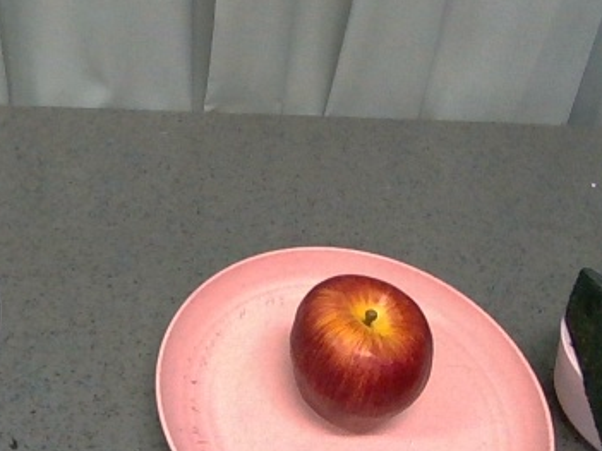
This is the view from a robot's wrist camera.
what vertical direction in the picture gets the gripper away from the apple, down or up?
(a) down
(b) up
(b) up
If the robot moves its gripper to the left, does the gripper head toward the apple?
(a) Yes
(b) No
(b) No
